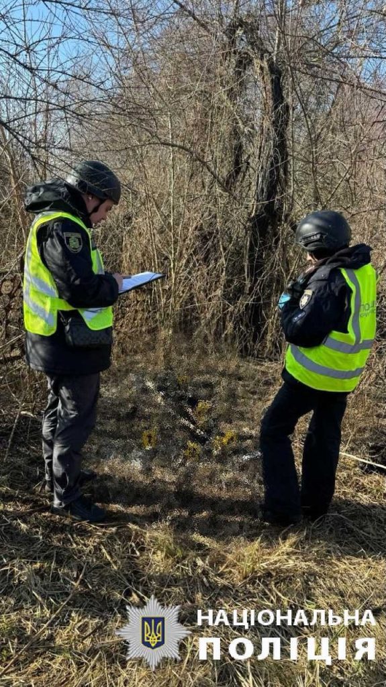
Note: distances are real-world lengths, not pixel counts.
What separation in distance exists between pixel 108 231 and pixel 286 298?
3.56m

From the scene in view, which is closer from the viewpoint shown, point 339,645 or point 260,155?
point 339,645

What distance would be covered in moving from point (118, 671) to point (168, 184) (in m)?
4.71

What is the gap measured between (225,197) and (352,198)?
58.5 inches

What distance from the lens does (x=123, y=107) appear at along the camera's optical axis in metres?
3.04

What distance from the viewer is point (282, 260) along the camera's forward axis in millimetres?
5172

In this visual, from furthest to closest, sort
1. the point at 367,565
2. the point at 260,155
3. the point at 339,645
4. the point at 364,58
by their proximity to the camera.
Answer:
the point at 260,155, the point at 364,58, the point at 367,565, the point at 339,645

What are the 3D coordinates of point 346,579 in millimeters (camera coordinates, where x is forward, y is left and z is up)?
(2438, -812, -1246)

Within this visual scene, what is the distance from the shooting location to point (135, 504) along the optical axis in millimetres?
2979

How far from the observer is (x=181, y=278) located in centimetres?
527

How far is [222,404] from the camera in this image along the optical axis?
14.2 ft

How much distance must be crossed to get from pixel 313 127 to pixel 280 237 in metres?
1.12

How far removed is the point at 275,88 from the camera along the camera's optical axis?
4.88 m

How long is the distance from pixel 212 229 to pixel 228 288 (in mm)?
709

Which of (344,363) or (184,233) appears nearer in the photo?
(344,363)

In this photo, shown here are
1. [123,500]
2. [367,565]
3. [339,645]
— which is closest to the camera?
[339,645]

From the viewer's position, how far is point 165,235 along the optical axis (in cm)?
536

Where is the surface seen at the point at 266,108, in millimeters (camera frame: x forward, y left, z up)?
(4949, -792, 2523)

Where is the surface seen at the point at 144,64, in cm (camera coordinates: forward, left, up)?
(492, 52, 297)

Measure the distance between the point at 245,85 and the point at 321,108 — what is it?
0.88 m

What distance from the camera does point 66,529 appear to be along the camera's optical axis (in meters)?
2.65

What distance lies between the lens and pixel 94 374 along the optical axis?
2.58 m

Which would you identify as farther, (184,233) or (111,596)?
(184,233)
